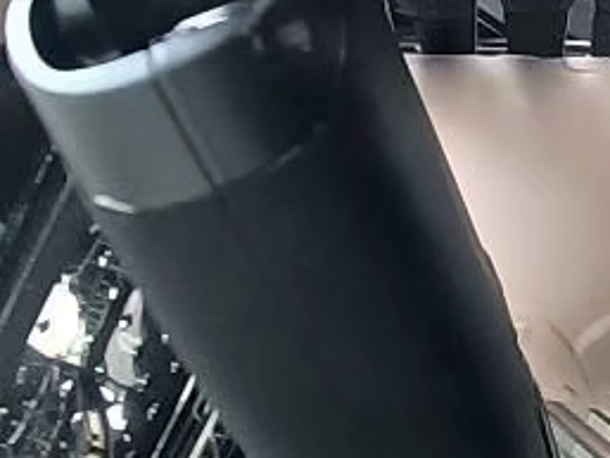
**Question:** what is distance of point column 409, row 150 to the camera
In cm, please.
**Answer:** 6.5 centimeters

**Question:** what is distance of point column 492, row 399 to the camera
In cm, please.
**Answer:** 7.7 centimeters

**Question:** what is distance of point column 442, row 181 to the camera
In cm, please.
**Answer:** 7.0 centimeters

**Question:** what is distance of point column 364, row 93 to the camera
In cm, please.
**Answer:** 6.1 centimeters

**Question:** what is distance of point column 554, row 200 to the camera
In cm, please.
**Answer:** 11.6 centimeters

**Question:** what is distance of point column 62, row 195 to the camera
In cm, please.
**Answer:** 26.6 centimeters

